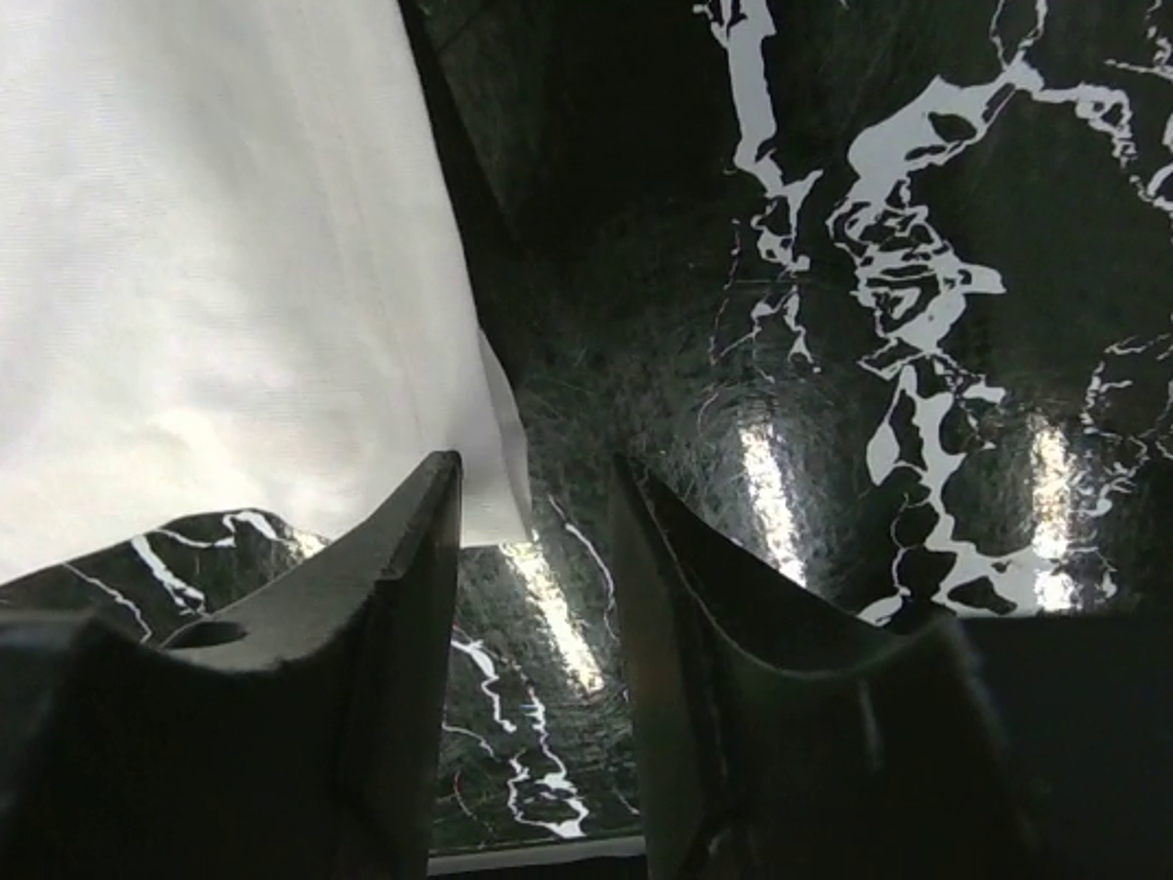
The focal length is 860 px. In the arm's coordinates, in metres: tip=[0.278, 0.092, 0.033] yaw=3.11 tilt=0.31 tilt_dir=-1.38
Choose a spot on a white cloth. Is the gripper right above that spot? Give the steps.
White cloth: pixel (152, 287)
Spot straight below the gripper: (542, 389)
Gap right in the picture ≈ -0.071 m
Gap up in the picture ≈ 0.025 m
Picture right, in the arm's axes = (cos(yaw), sin(yaw)) = (cos(3.11), sin(3.11)) = (-1.000, 0.032)
Picture up, in the arm's axes = (-sin(yaw), cos(yaw)) = (-0.032, -1.000)
Move = gap right × picture right + gap up × picture up = -0.071 × (-1.000, 0.032) + 0.025 × (-0.032, -1.000) = (0.070, -0.027) m
Goal = tip + move = (0.278, 0.092) + (0.070, -0.027) = (0.348, 0.065) m
Distance to move = √(0.070² + (-0.027)²) = 0.075 m
Lined up (within 0.02 m)? 0.075 ≥ 0.02, so no
